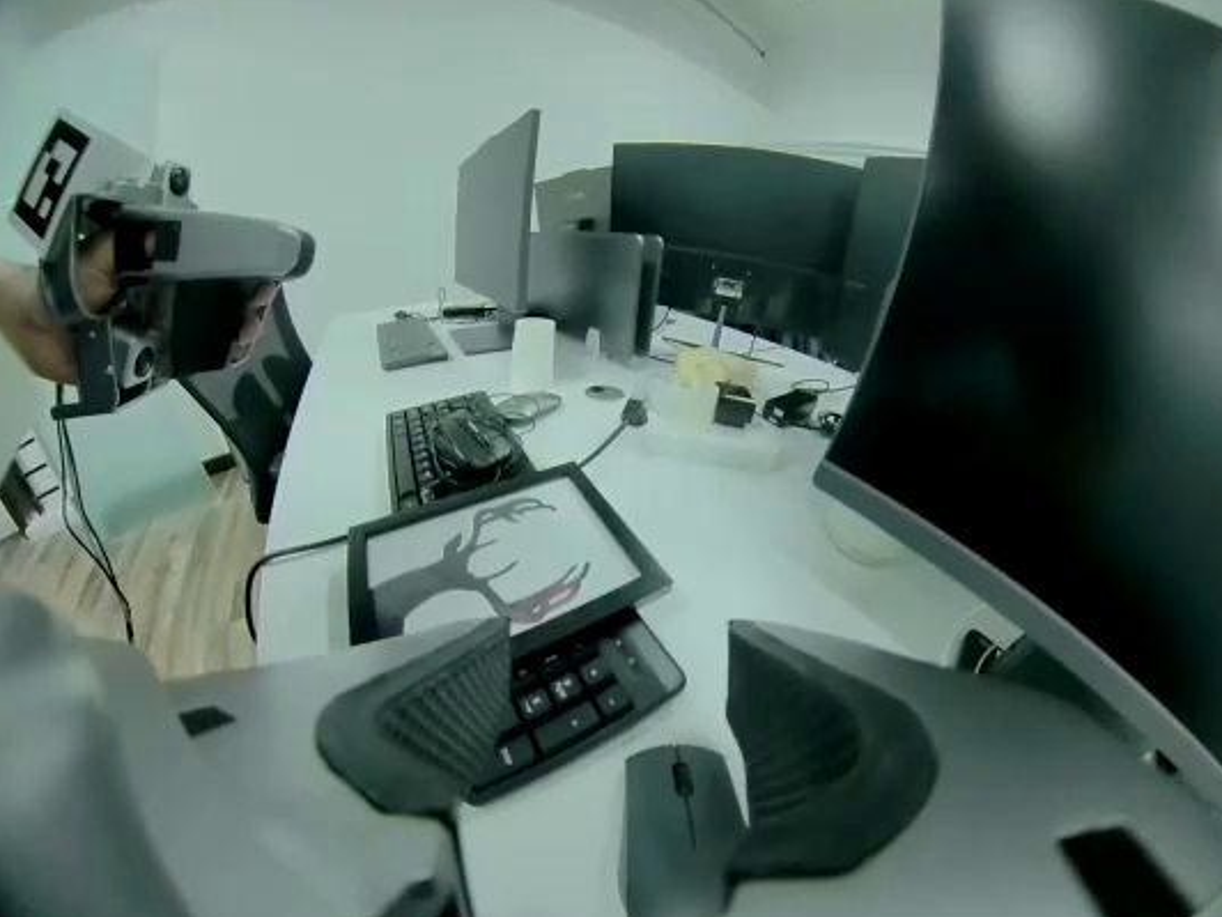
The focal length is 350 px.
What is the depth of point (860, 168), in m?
0.476
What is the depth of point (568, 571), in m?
0.227
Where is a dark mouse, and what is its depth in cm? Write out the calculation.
Position in the image: (472, 449)
Edges: (452, 475), (484, 424)
Span in the image = √((484 - 452)² + (475 - 424)²) = 60 px
True span ≈ 5.7 cm
Distance = focal length × true span / span in the image = 350 × 5.7 / 60 = 33.2 cm
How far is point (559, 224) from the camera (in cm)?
101.1
